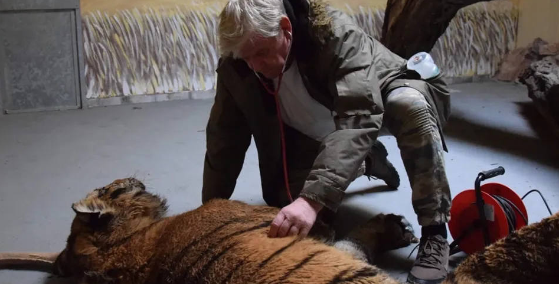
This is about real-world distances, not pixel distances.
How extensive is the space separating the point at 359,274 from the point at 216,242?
499mm

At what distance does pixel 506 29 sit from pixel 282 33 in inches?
223

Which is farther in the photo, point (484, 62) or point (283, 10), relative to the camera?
point (484, 62)

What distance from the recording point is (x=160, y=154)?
4258 mm

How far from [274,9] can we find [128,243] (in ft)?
3.35

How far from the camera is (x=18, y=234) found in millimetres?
2968

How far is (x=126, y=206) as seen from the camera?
7.74ft

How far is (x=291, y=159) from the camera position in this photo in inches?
119

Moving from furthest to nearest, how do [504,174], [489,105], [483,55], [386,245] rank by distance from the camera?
[483,55] → [489,105] → [504,174] → [386,245]

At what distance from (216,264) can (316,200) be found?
45cm

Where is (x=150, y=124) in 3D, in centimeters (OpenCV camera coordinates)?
(-111, -15, 513)

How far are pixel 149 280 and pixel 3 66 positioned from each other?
4106 mm

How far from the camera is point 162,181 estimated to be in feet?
12.1

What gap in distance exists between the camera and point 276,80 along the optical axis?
263 cm

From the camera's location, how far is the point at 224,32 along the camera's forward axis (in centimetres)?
222

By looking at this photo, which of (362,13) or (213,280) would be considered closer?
(213,280)

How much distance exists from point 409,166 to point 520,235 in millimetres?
1035

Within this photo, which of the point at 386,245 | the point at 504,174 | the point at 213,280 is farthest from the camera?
the point at 504,174

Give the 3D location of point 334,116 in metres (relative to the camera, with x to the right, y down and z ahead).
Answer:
(0.22, -0.10, 2.42)

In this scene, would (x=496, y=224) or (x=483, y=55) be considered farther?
(x=483, y=55)

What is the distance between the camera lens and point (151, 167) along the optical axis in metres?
3.97

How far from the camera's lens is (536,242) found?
158 cm

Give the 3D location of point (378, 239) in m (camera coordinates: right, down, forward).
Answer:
(0.44, 0.44, 2.70)
